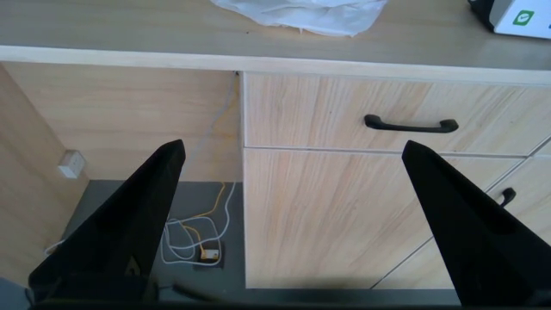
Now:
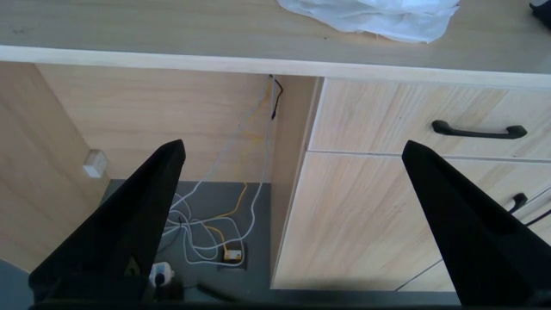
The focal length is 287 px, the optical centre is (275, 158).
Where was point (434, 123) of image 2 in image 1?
[366, 117]
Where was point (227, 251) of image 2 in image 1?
[204, 251]
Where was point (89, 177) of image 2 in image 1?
[65, 178]
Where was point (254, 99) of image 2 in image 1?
[225, 98]
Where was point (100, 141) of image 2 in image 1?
[75, 141]
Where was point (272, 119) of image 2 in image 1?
hidden
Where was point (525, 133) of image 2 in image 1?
[457, 126]
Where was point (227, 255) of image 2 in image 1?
[204, 254]
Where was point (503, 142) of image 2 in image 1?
[440, 136]
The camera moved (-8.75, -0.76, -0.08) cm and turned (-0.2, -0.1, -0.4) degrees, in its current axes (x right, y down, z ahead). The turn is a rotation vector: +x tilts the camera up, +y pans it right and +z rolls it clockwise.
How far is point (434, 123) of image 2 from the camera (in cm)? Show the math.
In image 1: (366, 117)
Lens distortion: small
Without the rotation = (366, 117) rotated by (0.2, 0.1, 0.4) degrees = (367, 117)
Shift in x = 367 - 434 = -67 px
Pixels from centre = 367 - 275 = 92 px
Depth = (focal length * move right - pixels from centre * move ahead) / shift = (287 * (-8.75) - 92 * (-0.08)) / (-67) = (-2511.25 - (-7.36)) / (-67) = -2503.89 / (-67) = 37.4 cm
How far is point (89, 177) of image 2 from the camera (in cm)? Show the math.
In image 1: (65, 178)
Lens distortion: small
Without the rotation = (65, 178) rotated by (0.2, 0.1, 0.4) degrees = (66, 176)
Shift in x = 66 - 89 = -23 px
Pixels from centre = 66 - 275 = -209 px
Depth = (focal length * move right - pixels from centre * move ahead) / shift = (287 * (-8.75) - (-209) * (-0.08)) / (-23) = (-2511.25 - 16.72) / (-23) = -2527.97 / (-23) = 109.9 cm
